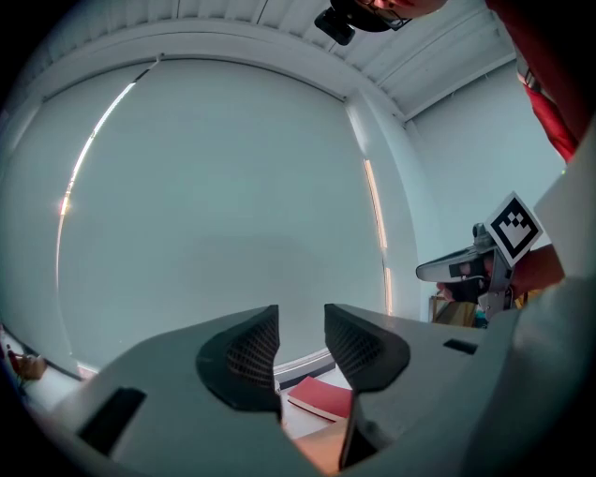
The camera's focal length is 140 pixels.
need distance the surface at [371, 276] to the surface at [369, 225]
Report lengths in centimeters.
Answer:
32.8 cm
Now find how far the surface at [262, 143] is from the surface at [396, 222]. Report lengths in centimeters.
Answer:
92.0 cm
Please tell me the depth of the surface at [262, 143] as seen from the camera. Report lengths in centimeters.
Answer:
60.5 cm
Give me the depth of the surface at [396, 222]. Report lengths in centimeters.
Answer:
81.6 cm
Checking: how far is the surface at [369, 225] from my camera right now in centimeters?
Answer:
86.1 cm
What's the camera's distance to the surface at [365, 211] in centimeters?
Answer:
86.0 cm
